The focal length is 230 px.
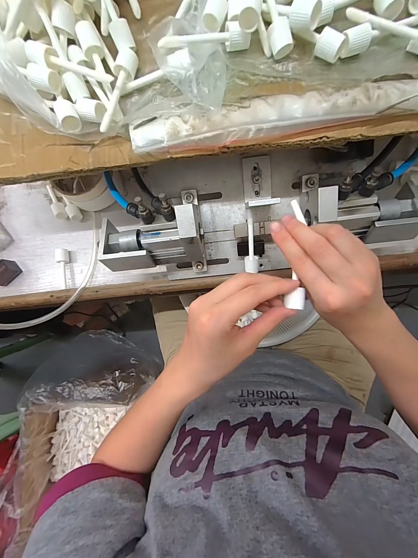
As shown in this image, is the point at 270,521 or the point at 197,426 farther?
the point at 197,426

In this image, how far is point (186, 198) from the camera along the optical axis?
12.07 inches

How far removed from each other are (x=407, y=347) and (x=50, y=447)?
1004 mm

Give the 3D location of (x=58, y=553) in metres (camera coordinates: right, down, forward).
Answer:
(-0.114, 0.210, 0.177)

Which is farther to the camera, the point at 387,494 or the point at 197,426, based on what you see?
the point at 197,426

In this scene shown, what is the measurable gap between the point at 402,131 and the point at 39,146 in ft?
1.187

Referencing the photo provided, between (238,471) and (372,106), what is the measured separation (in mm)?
331

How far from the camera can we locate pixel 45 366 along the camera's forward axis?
2.375 feet

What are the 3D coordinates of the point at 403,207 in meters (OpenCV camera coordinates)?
(0.233, -0.085, 0.270)

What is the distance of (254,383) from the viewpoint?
312 mm

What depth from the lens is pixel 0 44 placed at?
0.207 meters

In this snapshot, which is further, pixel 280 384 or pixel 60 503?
pixel 280 384

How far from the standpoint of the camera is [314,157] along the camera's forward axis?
29.8 centimetres

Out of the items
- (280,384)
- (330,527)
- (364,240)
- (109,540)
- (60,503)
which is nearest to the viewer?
(330,527)

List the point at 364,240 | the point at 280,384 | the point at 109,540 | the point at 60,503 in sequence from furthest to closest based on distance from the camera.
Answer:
the point at 280,384 → the point at 364,240 → the point at 60,503 → the point at 109,540

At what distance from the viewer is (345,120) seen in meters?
0.207

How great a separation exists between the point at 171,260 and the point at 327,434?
25.4 centimetres

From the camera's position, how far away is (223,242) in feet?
1.099

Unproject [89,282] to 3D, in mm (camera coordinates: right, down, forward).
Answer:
(-191, 6, 385)

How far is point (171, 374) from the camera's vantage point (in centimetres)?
22.6

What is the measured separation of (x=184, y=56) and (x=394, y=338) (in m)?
0.327

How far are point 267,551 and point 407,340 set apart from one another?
214 millimetres

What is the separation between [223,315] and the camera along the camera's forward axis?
0.592 feet
